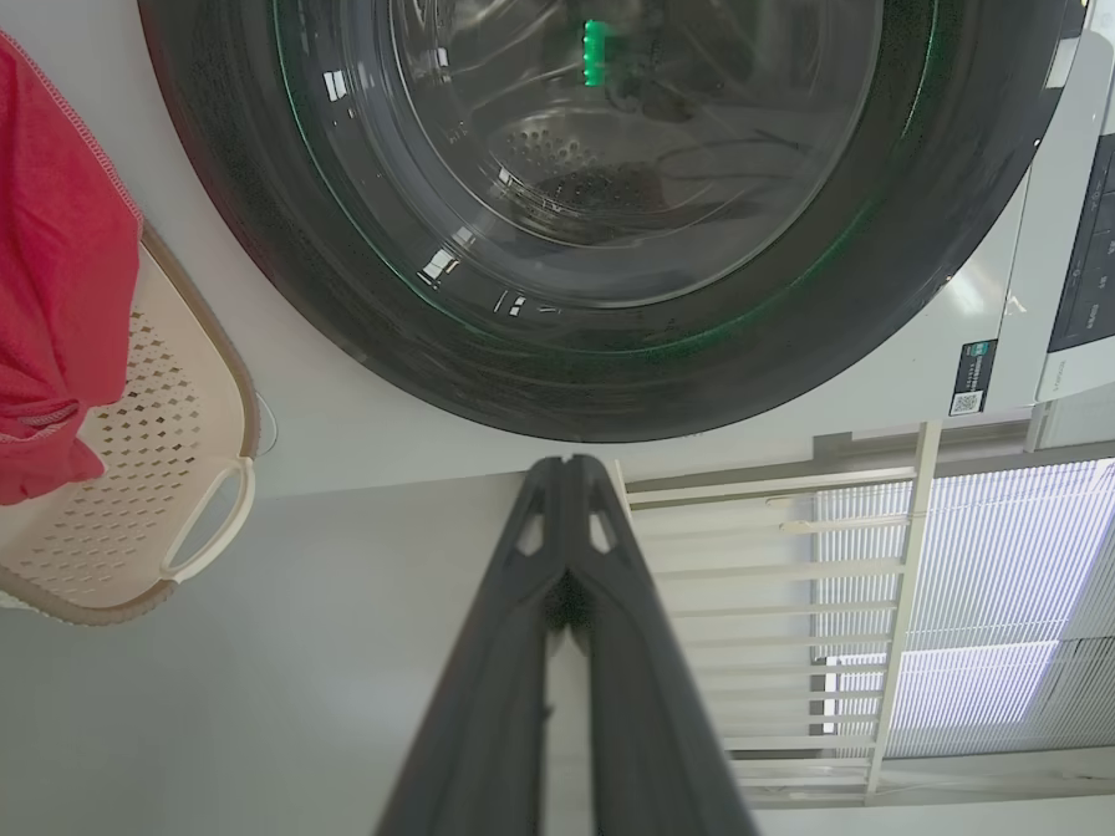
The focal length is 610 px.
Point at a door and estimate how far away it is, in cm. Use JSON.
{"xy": [566, 351], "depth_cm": 42.5}
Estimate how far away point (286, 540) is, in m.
0.736
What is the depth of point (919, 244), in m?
0.349
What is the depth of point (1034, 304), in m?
0.419
